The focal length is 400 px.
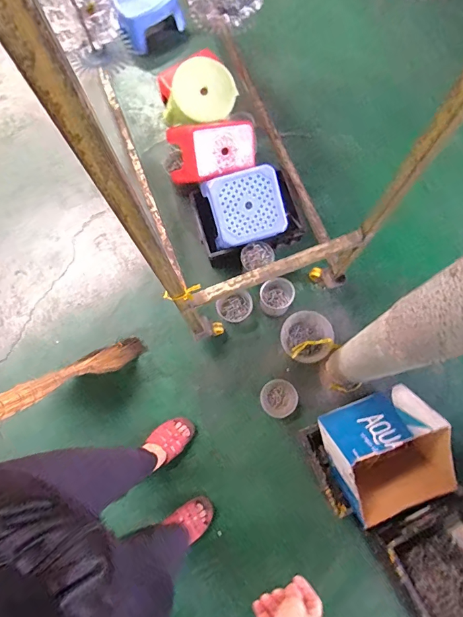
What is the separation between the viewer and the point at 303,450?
123.2 centimetres

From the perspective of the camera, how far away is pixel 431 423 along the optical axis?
0.97 m

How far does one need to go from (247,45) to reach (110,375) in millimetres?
1528

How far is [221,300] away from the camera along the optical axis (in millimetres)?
1368

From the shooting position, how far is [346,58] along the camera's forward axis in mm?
1667

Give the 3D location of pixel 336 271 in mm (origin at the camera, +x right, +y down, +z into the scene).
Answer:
(323, -113, 1220)

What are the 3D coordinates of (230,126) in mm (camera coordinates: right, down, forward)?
(-3, -586, 1280)

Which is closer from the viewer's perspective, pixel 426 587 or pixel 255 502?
pixel 426 587

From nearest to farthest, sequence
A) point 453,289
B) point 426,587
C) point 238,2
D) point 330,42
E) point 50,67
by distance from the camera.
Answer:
1. point 50,67
2. point 453,289
3. point 426,587
4. point 238,2
5. point 330,42

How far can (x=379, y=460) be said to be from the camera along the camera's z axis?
3.779ft

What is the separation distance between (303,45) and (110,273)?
1.28 metres

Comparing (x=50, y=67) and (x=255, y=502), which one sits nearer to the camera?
(x=50, y=67)

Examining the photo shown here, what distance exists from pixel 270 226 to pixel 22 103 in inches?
46.22

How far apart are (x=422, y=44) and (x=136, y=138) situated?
116.3cm

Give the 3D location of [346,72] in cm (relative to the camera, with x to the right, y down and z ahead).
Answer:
(48.8, -99.9, 168.0)

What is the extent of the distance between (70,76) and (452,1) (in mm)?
1781

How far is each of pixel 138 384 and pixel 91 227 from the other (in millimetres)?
602

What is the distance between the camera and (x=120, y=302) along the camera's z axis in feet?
4.58

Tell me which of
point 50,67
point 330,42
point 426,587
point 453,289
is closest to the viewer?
point 50,67

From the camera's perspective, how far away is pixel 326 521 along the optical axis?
1.24 m

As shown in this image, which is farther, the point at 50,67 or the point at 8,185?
the point at 8,185

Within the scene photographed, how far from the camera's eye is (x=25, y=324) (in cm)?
139.0

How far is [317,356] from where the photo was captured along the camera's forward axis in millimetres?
1260
